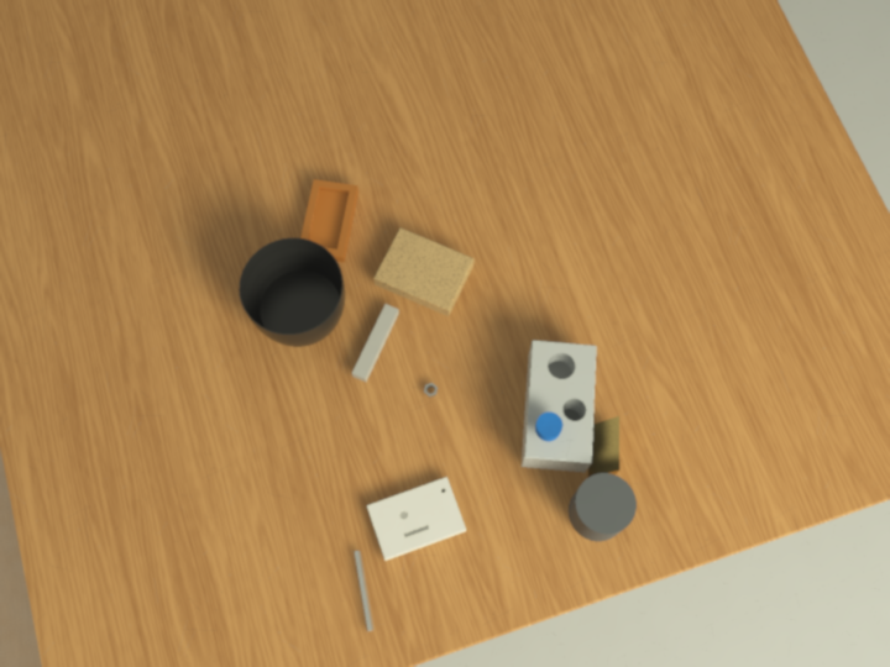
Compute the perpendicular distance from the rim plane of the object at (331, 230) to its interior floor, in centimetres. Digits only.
0.8
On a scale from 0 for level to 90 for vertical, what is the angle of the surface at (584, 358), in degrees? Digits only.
0
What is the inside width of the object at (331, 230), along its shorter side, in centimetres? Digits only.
3.4
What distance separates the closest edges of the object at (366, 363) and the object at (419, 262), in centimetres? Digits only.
1.8
